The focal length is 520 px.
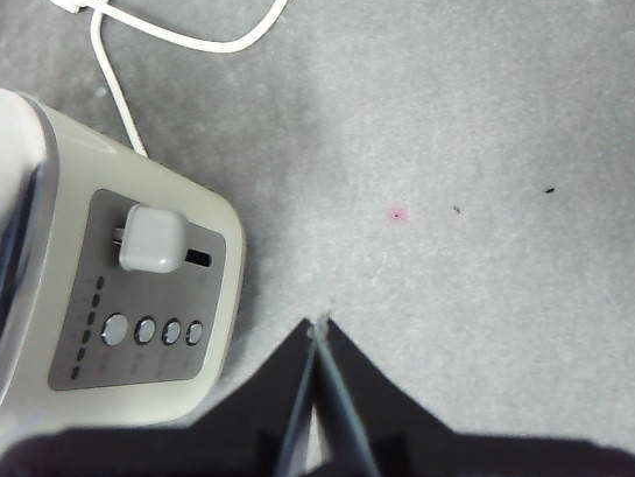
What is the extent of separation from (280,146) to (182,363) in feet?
0.542

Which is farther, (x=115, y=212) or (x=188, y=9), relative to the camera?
(x=188, y=9)

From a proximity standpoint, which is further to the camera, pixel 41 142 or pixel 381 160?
pixel 381 160

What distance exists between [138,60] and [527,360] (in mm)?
369

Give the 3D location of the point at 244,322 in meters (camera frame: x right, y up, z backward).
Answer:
(-0.049, -0.057, -0.356)

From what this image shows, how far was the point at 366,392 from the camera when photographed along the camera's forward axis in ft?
0.304

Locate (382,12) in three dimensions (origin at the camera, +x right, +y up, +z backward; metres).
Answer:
(0.046, 0.159, -0.366)

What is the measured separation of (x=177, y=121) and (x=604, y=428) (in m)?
0.347

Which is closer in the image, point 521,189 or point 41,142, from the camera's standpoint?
point 41,142

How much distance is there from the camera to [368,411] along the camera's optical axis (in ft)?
0.284

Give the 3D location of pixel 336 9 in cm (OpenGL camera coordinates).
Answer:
(1.4, 16.6, -37.9)

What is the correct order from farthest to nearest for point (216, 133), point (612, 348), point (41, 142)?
point (216, 133) > point (612, 348) > point (41, 142)

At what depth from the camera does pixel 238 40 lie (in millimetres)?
403

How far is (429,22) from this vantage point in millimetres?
352

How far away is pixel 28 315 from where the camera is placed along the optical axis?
0.648 feet

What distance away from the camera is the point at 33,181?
20.4 centimetres

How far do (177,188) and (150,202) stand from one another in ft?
0.102

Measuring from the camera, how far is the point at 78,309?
21.8 cm

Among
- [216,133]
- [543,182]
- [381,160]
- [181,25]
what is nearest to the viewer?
[543,182]

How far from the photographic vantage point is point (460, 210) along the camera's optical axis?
321 millimetres

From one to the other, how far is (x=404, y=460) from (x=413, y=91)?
1.042ft

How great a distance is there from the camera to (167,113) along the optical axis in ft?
1.355

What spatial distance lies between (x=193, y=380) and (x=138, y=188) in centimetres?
11.7
